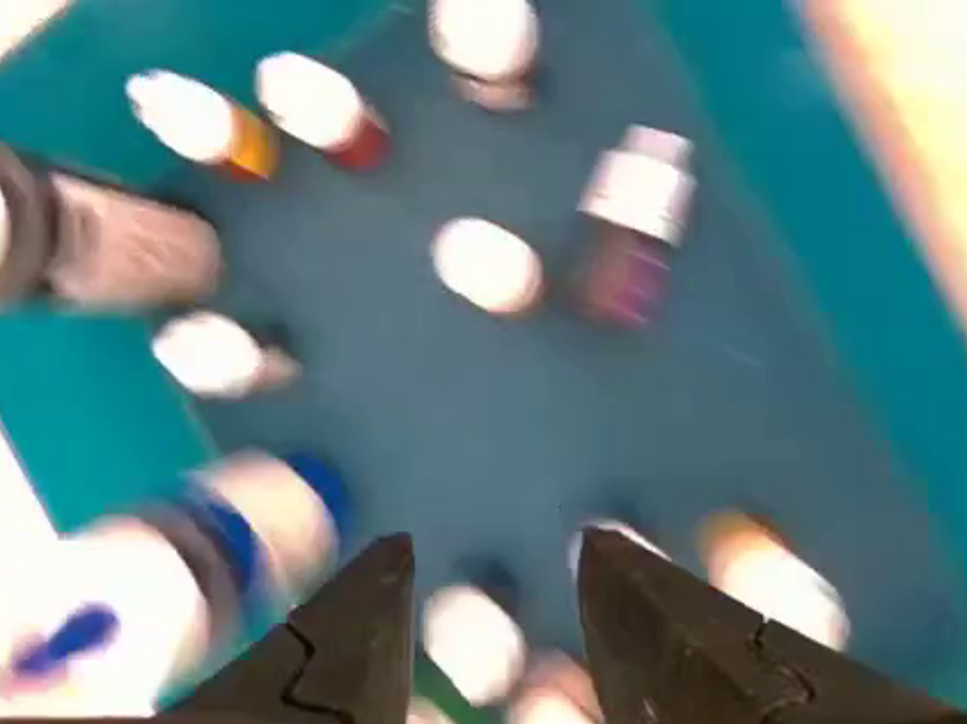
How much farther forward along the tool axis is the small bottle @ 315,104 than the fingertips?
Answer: 10 centimeters from the fingertips.
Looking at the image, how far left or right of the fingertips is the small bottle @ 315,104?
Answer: 4 centimeters to the left, roughly.
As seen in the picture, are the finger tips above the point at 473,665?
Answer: Yes.
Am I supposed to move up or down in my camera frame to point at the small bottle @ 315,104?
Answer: Up, in its own frame.
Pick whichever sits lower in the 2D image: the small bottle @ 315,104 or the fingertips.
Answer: In the 2D image, the fingertips appear lower than the small bottle @ 315,104.
